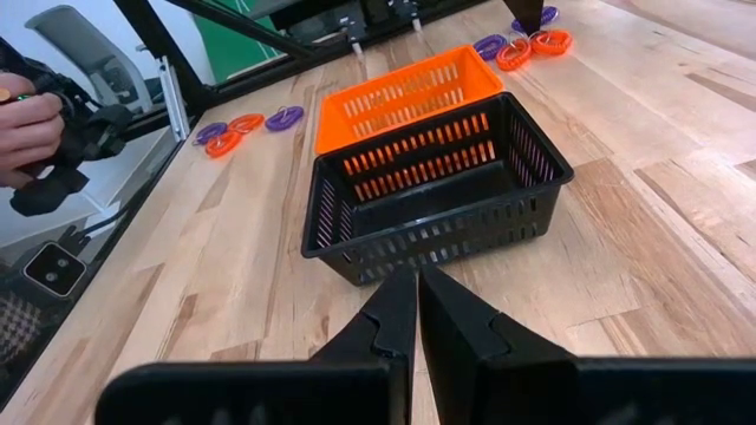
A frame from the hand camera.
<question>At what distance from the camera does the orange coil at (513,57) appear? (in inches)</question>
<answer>about 17.2 inches</answer>
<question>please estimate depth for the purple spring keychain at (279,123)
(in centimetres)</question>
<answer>about 52.7 centimetres</answer>
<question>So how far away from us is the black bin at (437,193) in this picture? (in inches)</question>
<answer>about 11.9 inches</answer>
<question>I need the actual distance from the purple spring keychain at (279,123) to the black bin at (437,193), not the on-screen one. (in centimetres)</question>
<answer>about 30.9 centimetres</answer>
